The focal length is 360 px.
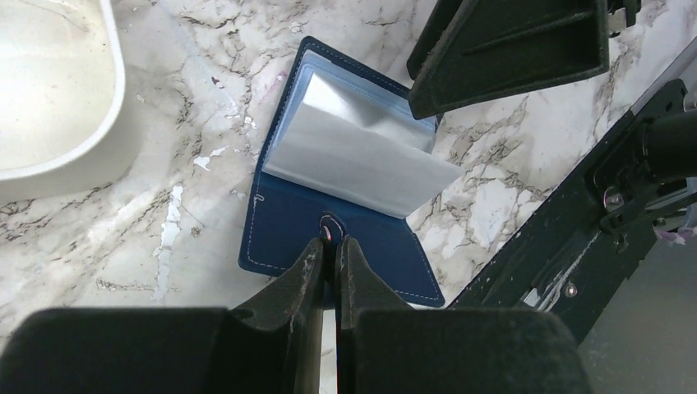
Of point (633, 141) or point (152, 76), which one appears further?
point (633, 141)

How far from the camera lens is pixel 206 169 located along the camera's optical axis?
195 mm

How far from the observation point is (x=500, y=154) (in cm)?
28.5

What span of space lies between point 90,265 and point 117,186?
40 millimetres

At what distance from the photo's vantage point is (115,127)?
0.583ft

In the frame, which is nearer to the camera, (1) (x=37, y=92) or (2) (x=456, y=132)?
(1) (x=37, y=92)

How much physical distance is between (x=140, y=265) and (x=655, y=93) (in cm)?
49.5

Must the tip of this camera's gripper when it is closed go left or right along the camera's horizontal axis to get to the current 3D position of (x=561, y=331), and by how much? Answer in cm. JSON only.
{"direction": "right", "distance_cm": 2.7}

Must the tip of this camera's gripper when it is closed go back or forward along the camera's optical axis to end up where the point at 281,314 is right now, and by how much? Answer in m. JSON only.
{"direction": "back", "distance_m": 0.077}

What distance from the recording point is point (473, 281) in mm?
270

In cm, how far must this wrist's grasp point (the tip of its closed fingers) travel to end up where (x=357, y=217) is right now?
5.0

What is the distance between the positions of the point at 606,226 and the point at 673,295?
138 mm

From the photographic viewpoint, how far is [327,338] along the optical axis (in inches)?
8.66

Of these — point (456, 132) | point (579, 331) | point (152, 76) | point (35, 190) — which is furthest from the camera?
point (579, 331)

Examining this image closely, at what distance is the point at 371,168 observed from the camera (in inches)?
7.27

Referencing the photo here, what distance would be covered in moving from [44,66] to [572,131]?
0.380 metres

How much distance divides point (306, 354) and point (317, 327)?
22 millimetres

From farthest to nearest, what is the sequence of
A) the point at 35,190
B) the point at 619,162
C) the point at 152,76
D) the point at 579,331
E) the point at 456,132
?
the point at 619,162, the point at 579,331, the point at 456,132, the point at 152,76, the point at 35,190

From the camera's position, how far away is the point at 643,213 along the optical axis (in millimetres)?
346

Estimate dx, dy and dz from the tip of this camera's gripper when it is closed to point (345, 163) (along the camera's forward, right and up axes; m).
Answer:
(0.032, 0.004, 0.038)

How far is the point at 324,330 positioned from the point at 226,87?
0.155 metres

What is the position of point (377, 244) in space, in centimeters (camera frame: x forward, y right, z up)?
(18.6, 1.3, -2.2)

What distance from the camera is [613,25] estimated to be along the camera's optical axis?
14.6 cm

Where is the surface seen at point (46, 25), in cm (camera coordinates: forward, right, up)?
(16.7, -14.4, 8.3)

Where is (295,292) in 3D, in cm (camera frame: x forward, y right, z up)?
(8.8, -1.4, -2.3)

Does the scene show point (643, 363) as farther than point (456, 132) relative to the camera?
Yes

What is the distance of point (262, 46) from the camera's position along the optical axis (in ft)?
0.689
